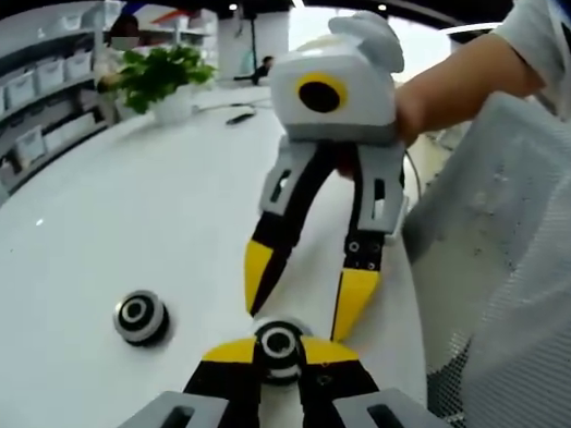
the surface at (400, 329)/the surface at (243, 38) closer to camera: surface at (400, 329)
the surface at (186, 188) range from camera (metres): 0.295
foreground pick, the surface at (283, 353) vs the surface at (397, 273): surface at (283, 353)
farther item, the surface at (447, 288) vs the surface at (272, 394): surface at (447, 288)
Euclidean distance the surface at (283, 353) to the surface at (272, 394) (metres): 0.029
